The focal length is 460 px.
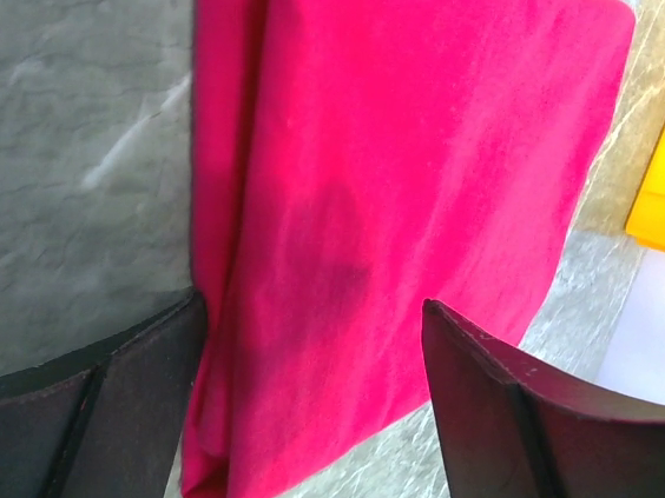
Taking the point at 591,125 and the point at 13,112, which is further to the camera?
the point at 591,125

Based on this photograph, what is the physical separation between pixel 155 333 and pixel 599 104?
26.0 centimetres

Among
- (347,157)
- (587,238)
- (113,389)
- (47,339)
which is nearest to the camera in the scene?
(113,389)

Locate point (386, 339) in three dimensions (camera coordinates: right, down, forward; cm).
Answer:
(2.3, 3.9, 19.8)

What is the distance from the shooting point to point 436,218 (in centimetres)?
18.9

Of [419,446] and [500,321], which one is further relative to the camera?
[419,446]

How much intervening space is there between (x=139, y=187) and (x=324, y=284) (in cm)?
6.6

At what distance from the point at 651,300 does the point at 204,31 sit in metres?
0.817

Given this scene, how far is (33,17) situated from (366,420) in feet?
0.608

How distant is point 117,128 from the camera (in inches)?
4.60

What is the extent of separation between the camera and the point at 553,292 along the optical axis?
42.4 cm

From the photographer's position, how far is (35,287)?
11.6 cm

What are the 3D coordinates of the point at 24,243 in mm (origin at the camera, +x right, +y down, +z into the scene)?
(-75, -1, 110)

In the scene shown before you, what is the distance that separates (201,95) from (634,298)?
810 millimetres

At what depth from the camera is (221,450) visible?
6.01 inches

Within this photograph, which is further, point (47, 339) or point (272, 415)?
point (272, 415)

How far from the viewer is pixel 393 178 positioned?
163 mm

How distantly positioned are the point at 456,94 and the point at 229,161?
0.087 metres

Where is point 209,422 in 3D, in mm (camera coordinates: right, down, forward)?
(-41, 57, 151)

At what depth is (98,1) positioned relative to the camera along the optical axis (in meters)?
0.105

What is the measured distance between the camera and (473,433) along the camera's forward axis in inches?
3.71

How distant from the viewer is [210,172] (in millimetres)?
132

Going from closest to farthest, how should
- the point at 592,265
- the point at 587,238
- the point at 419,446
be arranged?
the point at 419,446, the point at 587,238, the point at 592,265
